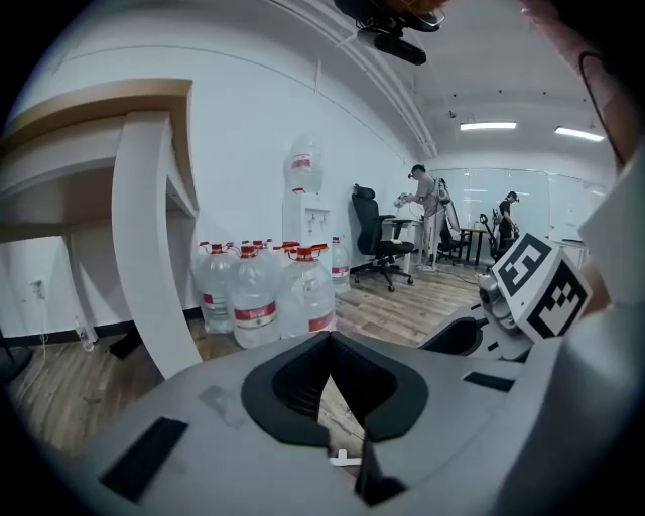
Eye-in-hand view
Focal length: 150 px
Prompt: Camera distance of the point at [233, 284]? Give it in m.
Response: Estimated at 0.57 m.

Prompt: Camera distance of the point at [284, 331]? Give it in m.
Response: Estimated at 0.59 m.

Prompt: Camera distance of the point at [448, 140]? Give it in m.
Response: Estimated at 2.71 m.

